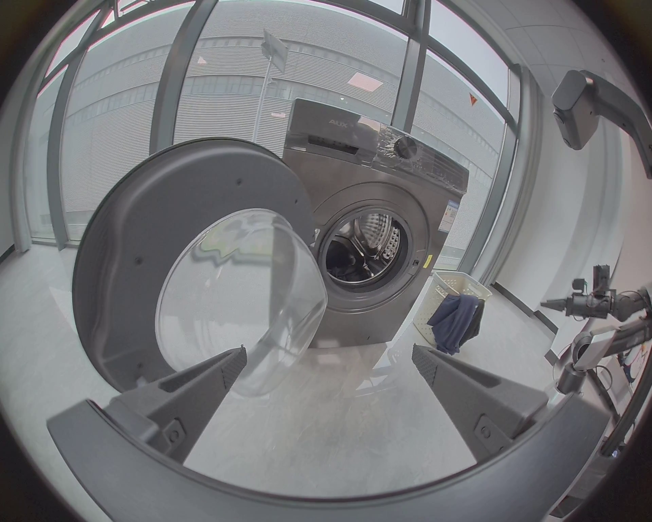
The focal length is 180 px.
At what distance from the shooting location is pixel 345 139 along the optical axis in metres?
0.353

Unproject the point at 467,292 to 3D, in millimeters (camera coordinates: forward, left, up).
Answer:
(949, -918, -205)

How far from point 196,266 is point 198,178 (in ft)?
0.284

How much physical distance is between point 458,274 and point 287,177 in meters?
1.175

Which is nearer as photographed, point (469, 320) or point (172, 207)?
point (172, 207)

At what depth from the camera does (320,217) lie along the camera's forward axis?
453 millimetres

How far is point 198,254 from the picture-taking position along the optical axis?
6.19 inches

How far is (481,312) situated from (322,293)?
0.971 m

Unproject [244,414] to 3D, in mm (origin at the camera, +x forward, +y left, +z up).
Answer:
(419, 261, -490)

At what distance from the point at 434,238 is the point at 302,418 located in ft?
2.465

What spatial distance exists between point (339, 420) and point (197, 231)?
26.41 inches

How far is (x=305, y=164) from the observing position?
376mm

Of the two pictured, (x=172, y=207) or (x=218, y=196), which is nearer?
(x=172, y=207)

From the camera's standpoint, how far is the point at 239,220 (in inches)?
7.66

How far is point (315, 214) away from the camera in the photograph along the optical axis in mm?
446

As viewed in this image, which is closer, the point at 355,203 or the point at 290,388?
the point at 355,203

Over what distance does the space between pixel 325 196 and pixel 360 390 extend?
0.693 metres

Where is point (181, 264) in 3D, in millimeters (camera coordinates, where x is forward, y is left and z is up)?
(144, 142, -4)

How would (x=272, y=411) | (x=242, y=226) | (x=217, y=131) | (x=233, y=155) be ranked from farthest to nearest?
1. (x=217, y=131)
2. (x=272, y=411)
3. (x=242, y=226)
4. (x=233, y=155)

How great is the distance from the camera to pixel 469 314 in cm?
66.7

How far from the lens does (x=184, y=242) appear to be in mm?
142

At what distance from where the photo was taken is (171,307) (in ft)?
0.457

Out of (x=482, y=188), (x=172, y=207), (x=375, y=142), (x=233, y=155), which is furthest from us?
(x=482, y=188)
